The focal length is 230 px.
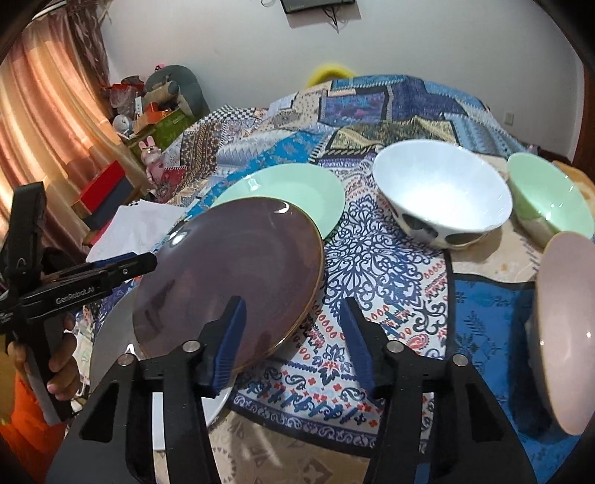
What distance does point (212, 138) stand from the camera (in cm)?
75.8

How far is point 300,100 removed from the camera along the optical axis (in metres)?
0.61

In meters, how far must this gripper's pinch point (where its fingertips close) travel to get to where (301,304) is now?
0.02

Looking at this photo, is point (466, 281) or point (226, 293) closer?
point (466, 281)

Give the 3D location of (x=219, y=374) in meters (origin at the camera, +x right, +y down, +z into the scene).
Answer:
(-0.025, 0.045, 0.070)

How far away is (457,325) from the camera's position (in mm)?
116

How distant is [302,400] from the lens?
0.399 ft

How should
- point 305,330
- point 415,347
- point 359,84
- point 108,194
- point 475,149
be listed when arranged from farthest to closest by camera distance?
point 108,194, point 359,84, point 475,149, point 305,330, point 415,347

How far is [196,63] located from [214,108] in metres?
0.39

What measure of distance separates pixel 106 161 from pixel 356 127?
1.62 meters

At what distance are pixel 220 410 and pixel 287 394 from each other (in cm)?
4.9

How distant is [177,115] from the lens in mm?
1184

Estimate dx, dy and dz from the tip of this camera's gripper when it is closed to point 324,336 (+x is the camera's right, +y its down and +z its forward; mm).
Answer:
(21, 24, 16)

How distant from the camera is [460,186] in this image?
18.9 centimetres

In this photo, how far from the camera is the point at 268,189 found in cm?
30.3

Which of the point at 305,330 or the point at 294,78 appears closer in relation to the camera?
the point at 305,330

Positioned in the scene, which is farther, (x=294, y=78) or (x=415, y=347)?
(x=294, y=78)

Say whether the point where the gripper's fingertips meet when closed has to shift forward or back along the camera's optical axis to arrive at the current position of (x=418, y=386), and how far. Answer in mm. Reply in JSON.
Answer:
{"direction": "back", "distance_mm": 77}

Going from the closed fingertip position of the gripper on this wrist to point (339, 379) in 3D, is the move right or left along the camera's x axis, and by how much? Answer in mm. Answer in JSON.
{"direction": "right", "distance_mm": 29}

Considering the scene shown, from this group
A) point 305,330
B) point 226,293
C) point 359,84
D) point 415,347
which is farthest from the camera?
point 359,84

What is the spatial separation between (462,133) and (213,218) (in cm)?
45.0

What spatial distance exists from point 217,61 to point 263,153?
1.33 meters

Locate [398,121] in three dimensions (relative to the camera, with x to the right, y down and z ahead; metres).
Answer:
(0.219, -0.256, 0.382)

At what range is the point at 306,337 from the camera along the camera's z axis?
0.490 feet

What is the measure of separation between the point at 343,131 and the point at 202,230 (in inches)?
11.39

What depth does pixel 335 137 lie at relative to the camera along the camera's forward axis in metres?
0.35

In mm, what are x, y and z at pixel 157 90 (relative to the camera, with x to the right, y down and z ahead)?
(-909, -1067, 1096)
